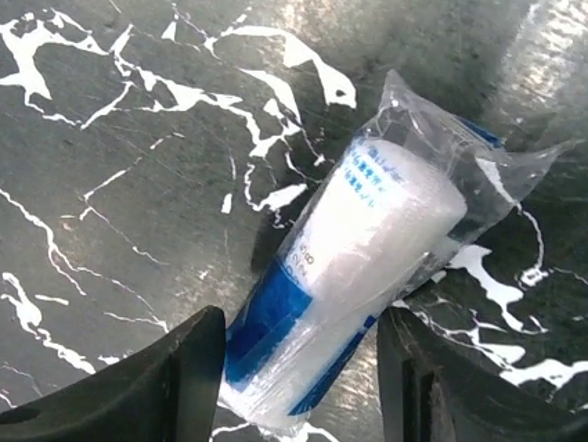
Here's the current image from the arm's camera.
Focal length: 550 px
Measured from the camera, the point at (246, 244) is 15.8cm away.
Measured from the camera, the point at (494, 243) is 14.2cm away.
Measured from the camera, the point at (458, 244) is 14.2cm away.
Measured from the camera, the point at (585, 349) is 14.8cm away.
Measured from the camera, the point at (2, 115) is 15.9cm away.
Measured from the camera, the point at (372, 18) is 12.7cm away.
